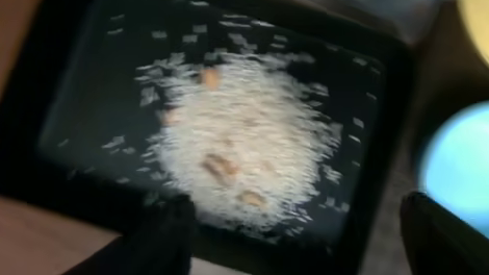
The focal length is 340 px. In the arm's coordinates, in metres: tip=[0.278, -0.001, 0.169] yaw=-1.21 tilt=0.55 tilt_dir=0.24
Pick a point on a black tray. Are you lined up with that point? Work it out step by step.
Black tray: at (68, 106)
Where the gripper would land: (277, 154)
Error right in the image: about -0.166 m
Error up in the image: about 0.036 m
Image right, in the arm's axes = (cos(yaw), sin(yaw)) = (cos(-1.21), sin(-1.21)) = (0.353, -0.936)
Image up, in the arm's axes = (-sin(yaw), cos(yaw)) = (0.936, 0.353)
Move = error right * image right + error up * image up = -0.166 * (0.353, -0.936) + 0.036 * (0.936, 0.353) = (-0.025, 0.168) m
New position = tip + move = (0.278, -0.001) + (-0.025, 0.168) = (0.253, 0.167) m
Length of the move = sqrt((-0.025)^2 + 0.168^2) = 0.170 m
Lined up (within 0.02 m)? 0.170 >= 0.02, so no
